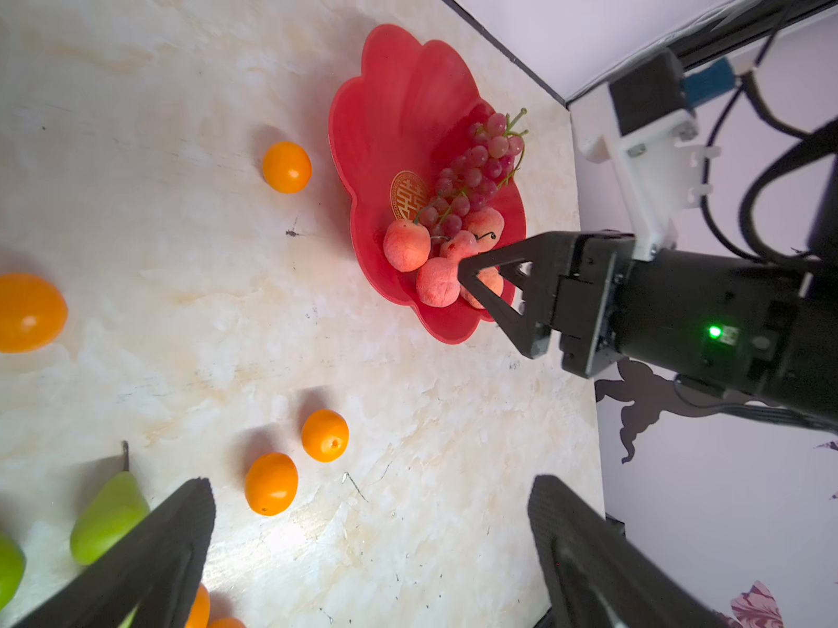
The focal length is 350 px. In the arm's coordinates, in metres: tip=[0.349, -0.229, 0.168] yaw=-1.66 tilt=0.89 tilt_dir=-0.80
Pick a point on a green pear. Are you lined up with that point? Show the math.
Green pear: pixel (117, 508)
Spot straight below the gripper: (204, 424)
Gap right in the picture: about -0.043 m
Gap up in the picture: about -0.029 m
Picture right, in the arm's axes = (cos(yaw), sin(yaw)) = (cos(-1.66), sin(-1.66)) = (-0.089, -0.996)
Picture up, in the arm's axes = (-sin(yaw), cos(yaw)) = (0.996, -0.089)
Move = gap right * picture right + gap up * picture up = -0.043 * (-0.089, -0.996) + (-0.029) * (0.996, -0.089) = (-0.025, 0.045) m
Target = tip + move = (0.349, -0.229) + (-0.025, 0.045) = (0.324, -0.184) m
Distance to move = sqrt((-0.025)^2 + 0.045^2) = 0.051 m
Lined up (within 0.02 m)? 0.051 >= 0.02, so no
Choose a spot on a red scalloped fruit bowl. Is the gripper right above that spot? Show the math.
Red scalloped fruit bowl: pixel (403, 112)
Spot straight below the gripper: (204, 424)
Gap right in the picture: about 0.157 m
Gap up in the picture: about 0.255 m
Picture right, in the arm's axes = (cos(yaw), sin(yaw)) = (cos(-1.66), sin(-1.66)) = (-0.089, -0.996)
Picture up, in the arm's axes = (-sin(yaw), cos(yaw)) = (0.996, -0.089)
Move = gap right * picture right + gap up * picture up = 0.157 * (-0.089, -0.996) + 0.255 * (0.996, -0.089) = (0.240, -0.179) m
Target = tip + move = (0.349, -0.229) + (0.240, -0.179) = (0.589, -0.408) m
Distance to move = sqrt(0.240^2 + (-0.179)^2) = 0.299 m
Lined up (within 0.02 m)? 0.299 >= 0.02, so no
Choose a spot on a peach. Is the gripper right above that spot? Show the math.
Peach: pixel (407, 236)
Spot straight below the gripper: (204, 424)
Gap right in the picture: about 0.137 m
Gap up in the picture: about 0.129 m
Picture right, in the arm's axes = (cos(yaw), sin(yaw)) = (cos(-1.66), sin(-1.66)) = (-0.089, -0.996)
Picture up, in the arm's axes = (-sin(yaw), cos(yaw)) = (0.996, -0.089)
Move = gap right * picture right + gap up * picture up = 0.137 * (-0.089, -0.996) + 0.129 * (0.996, -0.089) = (0.116, -0.148) m
Target = tip + move = (0.349, -0.229) + (0.116, -0.148) = (0.465, -0.377) m
Distance to move = sqrt(0.116^2 + (-0.148)^2) = 0.188 m
Lined up (within 0.02 m)? 0.188 >= 0.02, so no
